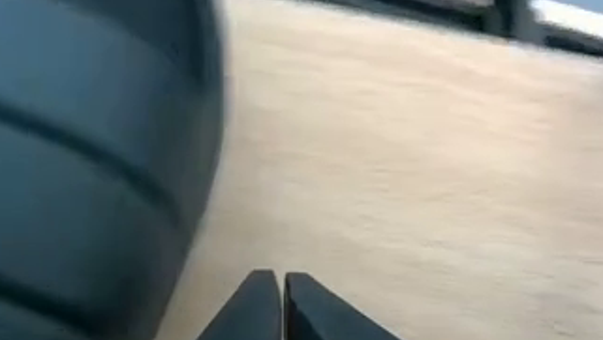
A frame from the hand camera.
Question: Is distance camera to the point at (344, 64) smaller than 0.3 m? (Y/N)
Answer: Y

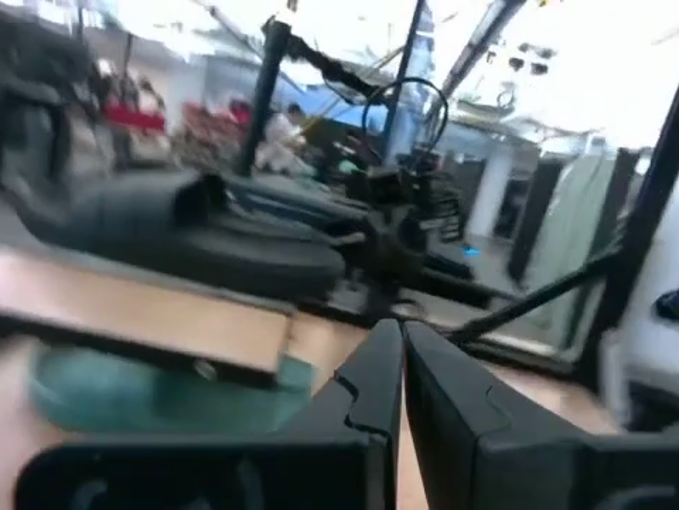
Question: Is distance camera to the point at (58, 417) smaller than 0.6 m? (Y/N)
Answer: Y

